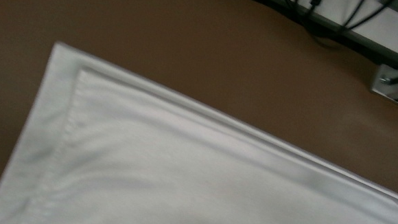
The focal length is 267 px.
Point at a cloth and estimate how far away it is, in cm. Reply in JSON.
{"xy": [189, 203], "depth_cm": 34.9}
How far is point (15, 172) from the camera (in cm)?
32.4
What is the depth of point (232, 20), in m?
0.349
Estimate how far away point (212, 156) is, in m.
0.349
